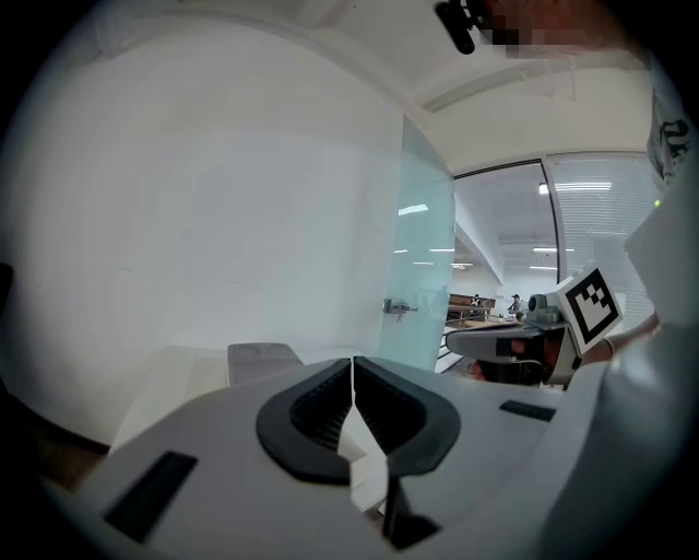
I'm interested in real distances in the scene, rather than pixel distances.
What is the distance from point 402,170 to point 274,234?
0.82 meters

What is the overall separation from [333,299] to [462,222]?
2.31 metres

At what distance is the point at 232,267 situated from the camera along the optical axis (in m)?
0.50

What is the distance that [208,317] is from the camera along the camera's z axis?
18.22 inches

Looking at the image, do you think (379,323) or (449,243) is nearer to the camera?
(379,323)

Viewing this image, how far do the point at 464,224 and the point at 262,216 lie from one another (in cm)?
261.6

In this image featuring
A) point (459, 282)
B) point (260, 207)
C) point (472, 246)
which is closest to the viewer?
point (260, 207)

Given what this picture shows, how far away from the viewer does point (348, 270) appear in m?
0.80

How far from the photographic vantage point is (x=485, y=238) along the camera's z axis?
9.653 ft

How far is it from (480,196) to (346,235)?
2.83 metres

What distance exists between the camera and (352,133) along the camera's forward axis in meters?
0.73

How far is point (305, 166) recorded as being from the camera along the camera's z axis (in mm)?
614

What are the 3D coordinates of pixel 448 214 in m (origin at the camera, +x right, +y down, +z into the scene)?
(0.825, -0.546, 1.229)

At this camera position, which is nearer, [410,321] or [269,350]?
[269,350]

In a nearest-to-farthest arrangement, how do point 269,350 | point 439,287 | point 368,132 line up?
point 269,350 → point 368,132 → point 439,287

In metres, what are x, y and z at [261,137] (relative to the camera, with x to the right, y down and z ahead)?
(-0.358, -0.569, 0.490)

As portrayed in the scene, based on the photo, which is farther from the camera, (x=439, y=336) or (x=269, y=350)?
(x=439, y=336)

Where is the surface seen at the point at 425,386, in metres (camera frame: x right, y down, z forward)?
(0.034, 0.049, 0.064)

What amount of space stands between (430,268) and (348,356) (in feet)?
2.63

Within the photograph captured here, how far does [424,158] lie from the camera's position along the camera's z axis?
990 millimetres

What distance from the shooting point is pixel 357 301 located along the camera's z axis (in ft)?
2.75

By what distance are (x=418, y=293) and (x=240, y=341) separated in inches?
38.87

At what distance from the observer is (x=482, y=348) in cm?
14.2
